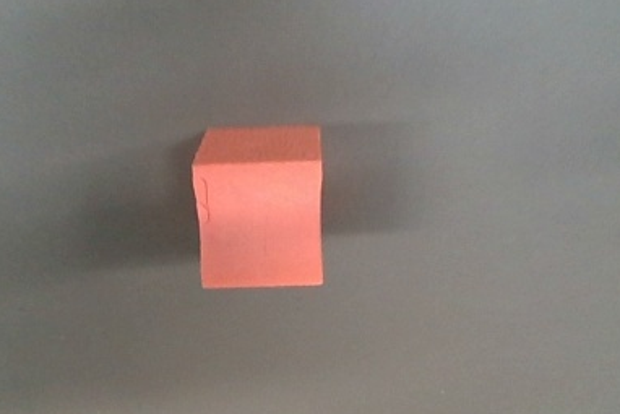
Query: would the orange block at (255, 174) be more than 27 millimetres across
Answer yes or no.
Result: yes
